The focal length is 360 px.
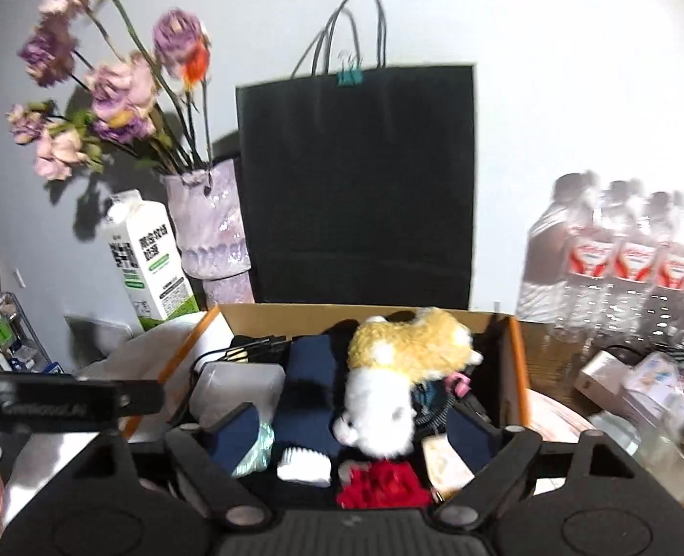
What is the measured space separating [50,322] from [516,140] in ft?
5.064

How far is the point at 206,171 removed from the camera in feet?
1.286

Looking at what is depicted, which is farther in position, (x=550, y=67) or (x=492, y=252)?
(x=492, y=252)

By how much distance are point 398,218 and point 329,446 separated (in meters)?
0.219

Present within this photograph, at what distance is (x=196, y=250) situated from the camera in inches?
17.10

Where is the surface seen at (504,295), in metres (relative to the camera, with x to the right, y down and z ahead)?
(0.223, 0.019, 0.465)

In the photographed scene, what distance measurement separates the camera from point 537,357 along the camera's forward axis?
0.400 meters

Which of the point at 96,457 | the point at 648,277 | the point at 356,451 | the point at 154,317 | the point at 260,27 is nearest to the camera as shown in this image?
the point at 96,457

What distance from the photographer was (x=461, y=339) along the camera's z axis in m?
0.274

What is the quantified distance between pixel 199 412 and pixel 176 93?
0.328 meters

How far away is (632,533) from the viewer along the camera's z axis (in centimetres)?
3.4

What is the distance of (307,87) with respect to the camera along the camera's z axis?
1.083 ft

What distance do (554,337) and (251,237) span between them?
0.413 m

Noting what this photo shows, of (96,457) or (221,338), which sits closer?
(96,457)

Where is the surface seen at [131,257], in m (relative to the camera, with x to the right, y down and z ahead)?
(-0.278, -0.034, 0.424)

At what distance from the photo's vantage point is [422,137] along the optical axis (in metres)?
0.304

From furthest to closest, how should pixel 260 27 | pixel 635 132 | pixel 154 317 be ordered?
pixel 154 317, pixel 260 27, pixel 635 132

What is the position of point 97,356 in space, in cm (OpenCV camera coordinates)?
(-83.6, 23.7, 101.4)

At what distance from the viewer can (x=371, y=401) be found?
0.259 m

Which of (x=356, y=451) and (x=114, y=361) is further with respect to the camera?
(x=114, y=361)

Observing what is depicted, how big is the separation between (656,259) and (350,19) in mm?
458

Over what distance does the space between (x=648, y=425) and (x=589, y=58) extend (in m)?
0.379

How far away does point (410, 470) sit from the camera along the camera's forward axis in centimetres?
21.8
